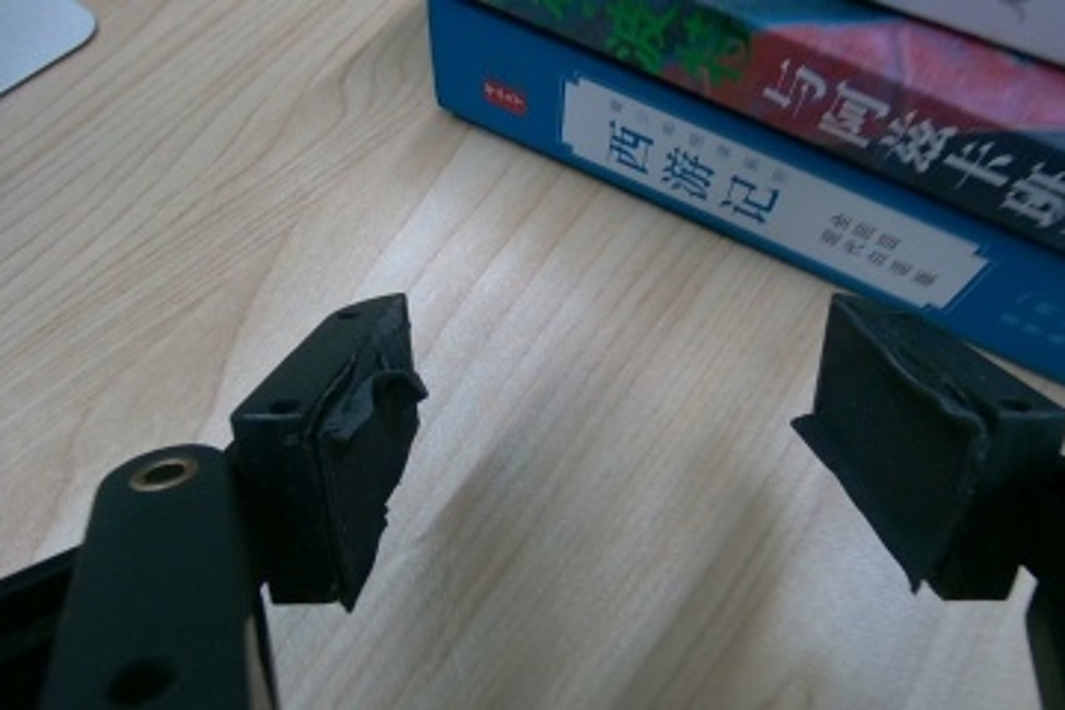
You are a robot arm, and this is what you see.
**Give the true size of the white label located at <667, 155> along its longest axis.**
Somewhere around 3.4 inches.

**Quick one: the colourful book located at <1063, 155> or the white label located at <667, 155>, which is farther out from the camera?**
That's the white label.

